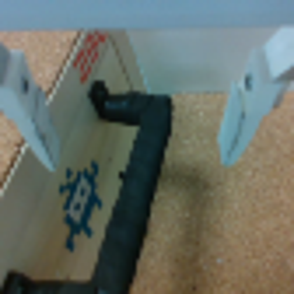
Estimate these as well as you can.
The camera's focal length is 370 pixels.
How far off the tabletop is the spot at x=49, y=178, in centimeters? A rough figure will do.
17 cm
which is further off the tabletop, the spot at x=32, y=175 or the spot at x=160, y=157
the spot at x=32, y=175
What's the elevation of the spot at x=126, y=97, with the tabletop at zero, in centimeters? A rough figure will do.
16 cm
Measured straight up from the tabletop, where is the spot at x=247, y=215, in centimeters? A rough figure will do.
0 cm
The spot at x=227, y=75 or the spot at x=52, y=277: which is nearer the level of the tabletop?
the spot at x=227, y=75
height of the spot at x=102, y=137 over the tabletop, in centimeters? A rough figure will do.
12 cm
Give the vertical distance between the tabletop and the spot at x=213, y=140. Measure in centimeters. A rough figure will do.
0 cm
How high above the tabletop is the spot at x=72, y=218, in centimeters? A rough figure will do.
12 cm
